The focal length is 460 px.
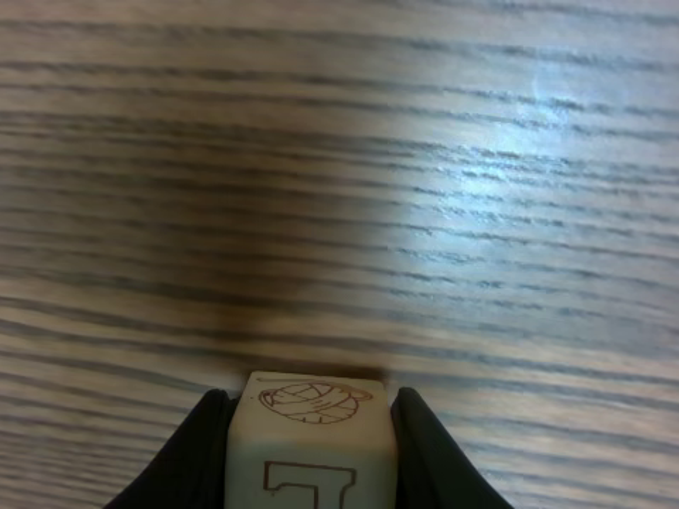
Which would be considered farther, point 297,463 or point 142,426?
point 142,426

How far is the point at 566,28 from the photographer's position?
0.095 m

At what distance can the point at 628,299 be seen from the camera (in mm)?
104

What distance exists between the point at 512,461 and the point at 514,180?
0.065m

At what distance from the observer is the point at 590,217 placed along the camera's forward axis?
10.1 centimetres

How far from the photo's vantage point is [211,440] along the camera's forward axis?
73mm

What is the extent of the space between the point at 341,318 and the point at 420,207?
0.031 metres

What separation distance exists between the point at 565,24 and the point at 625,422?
0.285 ft

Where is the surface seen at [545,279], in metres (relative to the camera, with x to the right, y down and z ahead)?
(0.044, 0.005, 0.104)

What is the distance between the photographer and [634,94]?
0.319 ft

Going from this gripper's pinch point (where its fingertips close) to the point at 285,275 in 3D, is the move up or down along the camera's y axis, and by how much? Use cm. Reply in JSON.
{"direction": "up", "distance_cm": 2.9}

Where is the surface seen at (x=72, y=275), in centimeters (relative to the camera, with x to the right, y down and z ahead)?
(-6.5, 0.5, 10.6)

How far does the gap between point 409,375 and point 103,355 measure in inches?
2.94

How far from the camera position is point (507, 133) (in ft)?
0.324

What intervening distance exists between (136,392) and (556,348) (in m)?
0.100

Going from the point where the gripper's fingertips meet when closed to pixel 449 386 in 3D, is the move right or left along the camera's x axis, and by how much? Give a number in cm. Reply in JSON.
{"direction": "right", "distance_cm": 3.5}

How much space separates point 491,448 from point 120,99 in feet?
0.385

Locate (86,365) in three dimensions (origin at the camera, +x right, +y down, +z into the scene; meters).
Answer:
(-0.063, 0.028, 0.110)

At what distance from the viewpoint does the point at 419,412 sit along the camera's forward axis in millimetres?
83

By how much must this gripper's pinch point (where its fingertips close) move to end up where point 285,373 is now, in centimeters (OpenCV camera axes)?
(-0.3, -0.6, 1.2)

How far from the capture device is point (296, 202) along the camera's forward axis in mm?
102

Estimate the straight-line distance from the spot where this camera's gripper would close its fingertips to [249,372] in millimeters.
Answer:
19

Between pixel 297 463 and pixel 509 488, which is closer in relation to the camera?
pixel 297 463

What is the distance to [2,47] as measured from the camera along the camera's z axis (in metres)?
0.098

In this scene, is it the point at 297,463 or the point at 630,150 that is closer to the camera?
the point at 297,463
